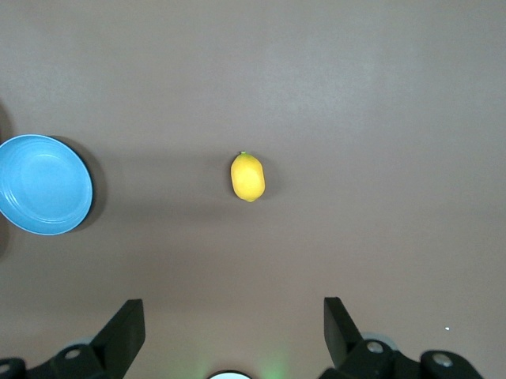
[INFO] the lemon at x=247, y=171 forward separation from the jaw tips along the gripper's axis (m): 0.387
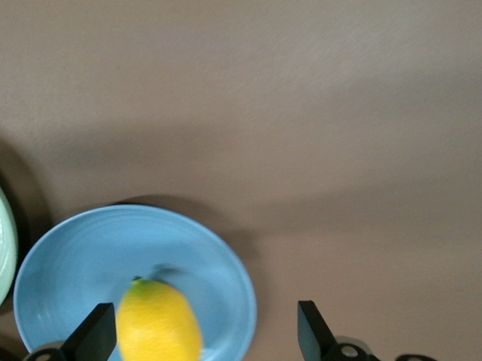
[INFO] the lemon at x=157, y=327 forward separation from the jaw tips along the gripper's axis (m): 0.059
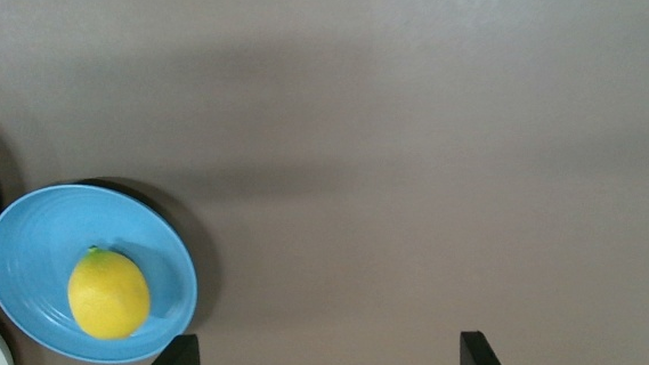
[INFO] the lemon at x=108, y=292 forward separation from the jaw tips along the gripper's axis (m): 0.226
